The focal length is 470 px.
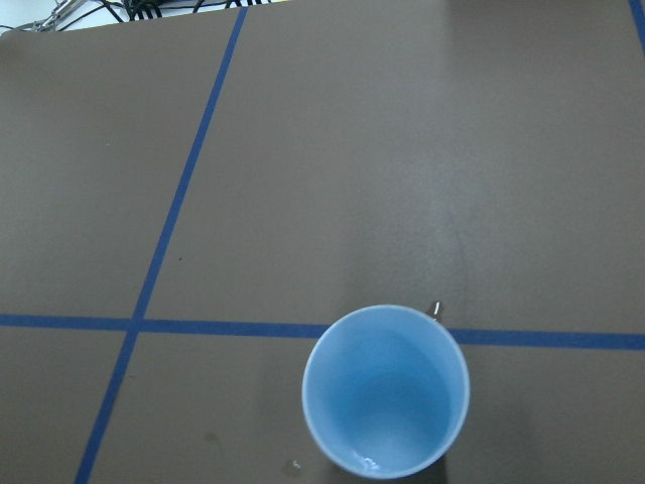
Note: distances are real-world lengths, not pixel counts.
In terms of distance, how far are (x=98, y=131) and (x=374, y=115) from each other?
0.287 meters

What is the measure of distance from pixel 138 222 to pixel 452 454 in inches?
12.01

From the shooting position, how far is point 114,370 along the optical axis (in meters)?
0.334

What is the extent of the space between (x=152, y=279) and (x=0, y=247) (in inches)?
6.69

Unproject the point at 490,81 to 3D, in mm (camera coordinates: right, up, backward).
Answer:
(146, 139, -406)

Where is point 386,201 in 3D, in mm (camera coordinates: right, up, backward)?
(50, 30, -362)

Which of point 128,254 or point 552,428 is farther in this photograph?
point 128,254

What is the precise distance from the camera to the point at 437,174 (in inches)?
14.40

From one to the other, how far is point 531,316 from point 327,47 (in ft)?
1.085

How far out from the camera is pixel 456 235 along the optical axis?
335mm

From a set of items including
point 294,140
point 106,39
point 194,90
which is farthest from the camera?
point 106,39

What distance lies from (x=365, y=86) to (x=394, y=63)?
0.039m

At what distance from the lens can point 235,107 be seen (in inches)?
18.01

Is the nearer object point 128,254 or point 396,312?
point 396,312

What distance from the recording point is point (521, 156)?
35.9cm

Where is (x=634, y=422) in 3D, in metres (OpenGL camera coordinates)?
(0.171, -0.100, -0.254)

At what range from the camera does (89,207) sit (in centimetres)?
42.6

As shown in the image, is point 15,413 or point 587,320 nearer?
point 587,320

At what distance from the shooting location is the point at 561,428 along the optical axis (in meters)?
0.260

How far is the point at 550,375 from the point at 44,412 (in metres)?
0.338

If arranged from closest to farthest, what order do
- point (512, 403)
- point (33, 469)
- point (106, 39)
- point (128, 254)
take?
point (512, 403) < point (33, 469) < point (128, 254) < point (106, 39)

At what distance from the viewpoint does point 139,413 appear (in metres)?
0.314

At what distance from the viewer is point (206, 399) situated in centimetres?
30.9
